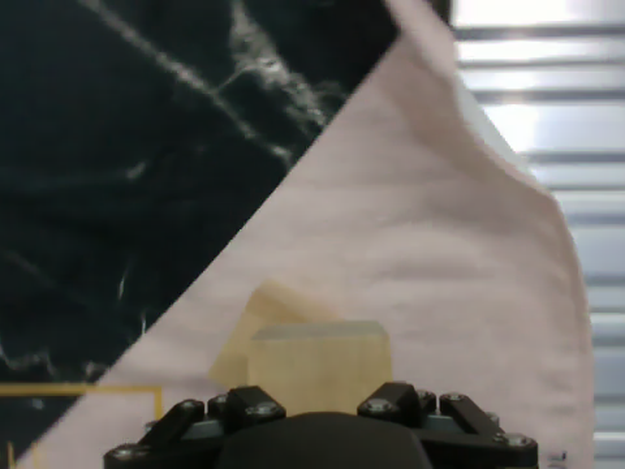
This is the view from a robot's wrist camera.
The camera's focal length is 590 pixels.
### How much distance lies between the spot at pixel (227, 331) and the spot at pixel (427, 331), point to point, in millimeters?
135 millimeters

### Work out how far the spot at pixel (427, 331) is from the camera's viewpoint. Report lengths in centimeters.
39.4 centimeters

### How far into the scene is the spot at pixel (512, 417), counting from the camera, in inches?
15.5 inches

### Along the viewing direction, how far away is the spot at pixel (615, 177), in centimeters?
38.1 centimeters

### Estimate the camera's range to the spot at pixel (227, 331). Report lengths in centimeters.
40.0 centimeters

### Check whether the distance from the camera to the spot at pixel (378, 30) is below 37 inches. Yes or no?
Yes

